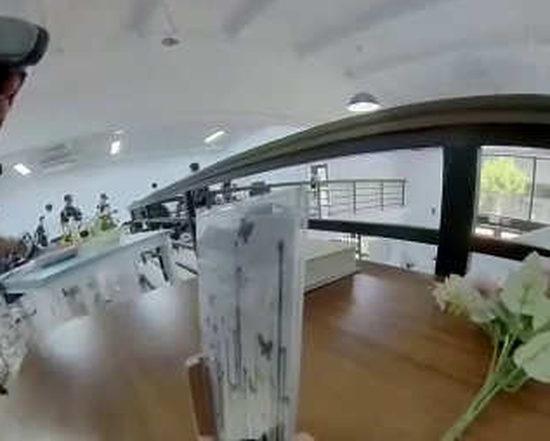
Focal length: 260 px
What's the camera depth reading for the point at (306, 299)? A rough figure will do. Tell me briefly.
About 0.34 metres.

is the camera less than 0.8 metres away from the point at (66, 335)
yes

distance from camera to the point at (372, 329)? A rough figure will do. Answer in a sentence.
It's about 0.24 metres away.

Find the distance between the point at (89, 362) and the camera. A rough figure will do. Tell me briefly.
Estimated at 0.25 metres.

